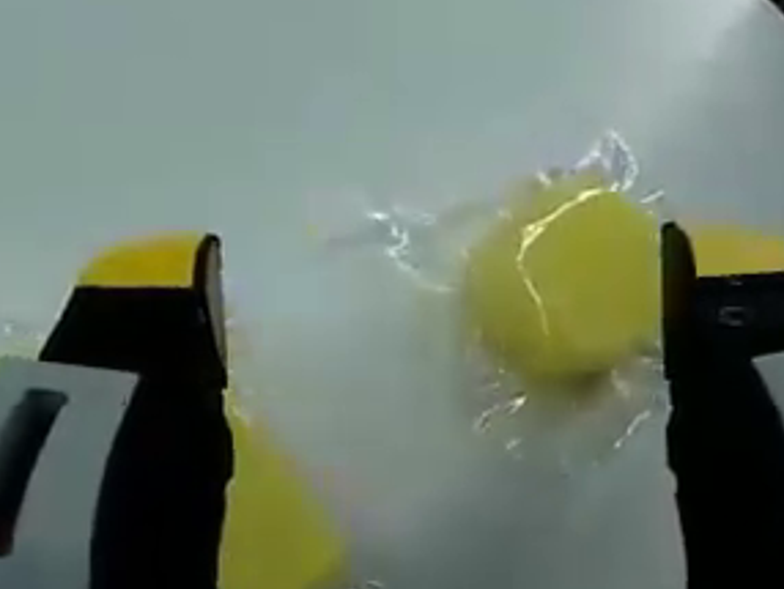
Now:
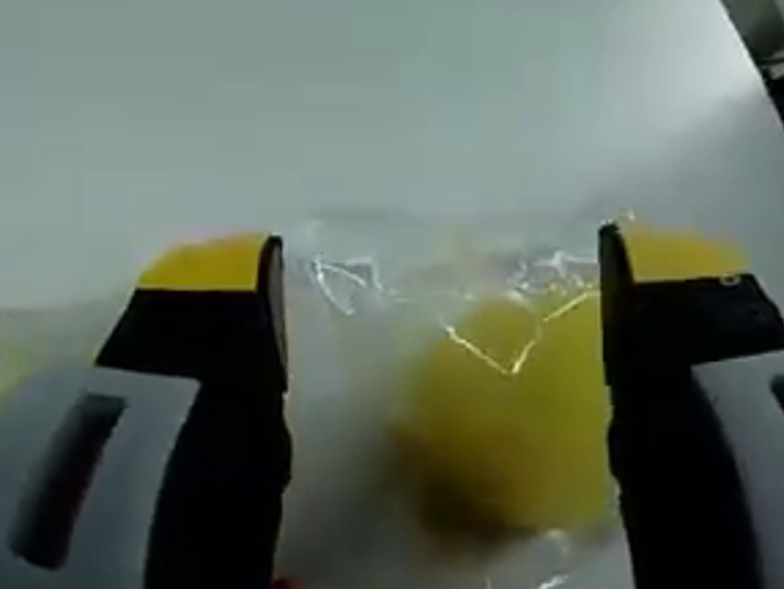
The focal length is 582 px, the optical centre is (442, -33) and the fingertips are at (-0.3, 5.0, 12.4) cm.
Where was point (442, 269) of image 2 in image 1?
[478, 199]
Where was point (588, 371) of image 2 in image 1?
[629, 251]
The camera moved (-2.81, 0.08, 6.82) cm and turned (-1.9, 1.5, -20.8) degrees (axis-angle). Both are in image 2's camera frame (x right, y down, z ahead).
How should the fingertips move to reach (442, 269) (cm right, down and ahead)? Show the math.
Match in image 1: (478, 199)
Lens distortion: too large to triangulate
Depth by eye: about 16.3 cm
Right of the camera: about 0.0 cm
Down from the camera: about 9.4 cm
Offset = (right, down, depth) - fingertips = (0.0, 9.4, 16.3) - (-0.3, 5.0, 12.4) = (0.3, 4.4, 3.9) cm
Is that point where the fingertips would close? no
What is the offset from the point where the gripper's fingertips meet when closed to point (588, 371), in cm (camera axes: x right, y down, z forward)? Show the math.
Match in image 1: (629, 251)
Lens distortion: too large to triangulate
Depth by eye: about 17.2 cm
Right of the camera: about 5.4 cm
Down from the camera: about 14.9 cm
Offset = (right, down, depth) - fingertips = (5.4, 14.9, 17.2) - (-0.3, 5.0, 12.4) = (5.7, 9.9, 4.8) cm
Is that point where the fingertips would close? no
